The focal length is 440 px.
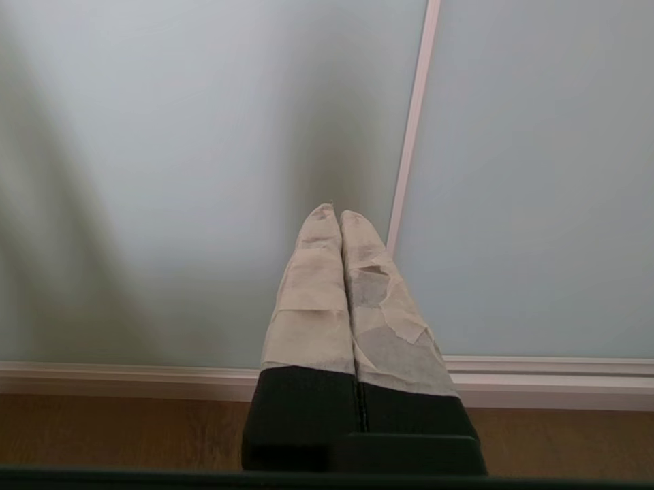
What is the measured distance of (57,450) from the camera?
29.58 inches

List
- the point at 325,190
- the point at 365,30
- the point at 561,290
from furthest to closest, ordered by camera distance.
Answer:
1. the point at 561,290
2. the point at 325,190
3. the point at 365,30

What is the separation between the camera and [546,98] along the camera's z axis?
483 millimetres

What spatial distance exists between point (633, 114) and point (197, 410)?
0.808m

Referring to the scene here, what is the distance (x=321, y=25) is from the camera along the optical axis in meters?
0.421

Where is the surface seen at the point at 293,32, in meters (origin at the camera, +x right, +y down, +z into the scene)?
(-0.033, -0.205, 0.424)

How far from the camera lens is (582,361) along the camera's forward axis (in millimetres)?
819

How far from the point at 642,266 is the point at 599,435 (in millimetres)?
392

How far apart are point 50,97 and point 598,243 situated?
705 millimetres

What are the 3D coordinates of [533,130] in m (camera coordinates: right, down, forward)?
(0.227, -0.127, 0.508)

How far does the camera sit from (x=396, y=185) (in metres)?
0.540

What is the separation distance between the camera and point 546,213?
58.7 centimetres

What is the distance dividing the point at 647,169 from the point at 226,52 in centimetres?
50.4

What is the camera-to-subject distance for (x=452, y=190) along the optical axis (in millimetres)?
556

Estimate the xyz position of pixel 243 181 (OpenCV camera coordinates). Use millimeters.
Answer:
(-102, -77, 530)

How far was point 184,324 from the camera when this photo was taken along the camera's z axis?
2.298 ft

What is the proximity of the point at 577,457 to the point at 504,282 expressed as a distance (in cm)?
41.5

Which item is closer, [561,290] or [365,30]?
[365,30]

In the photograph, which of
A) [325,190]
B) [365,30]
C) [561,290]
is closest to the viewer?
[365,30]

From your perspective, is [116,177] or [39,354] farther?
[39,354]

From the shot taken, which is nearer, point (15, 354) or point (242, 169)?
point (242, 169)

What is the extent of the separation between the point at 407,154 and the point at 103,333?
1.859 feet

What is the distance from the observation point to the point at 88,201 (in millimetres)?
542
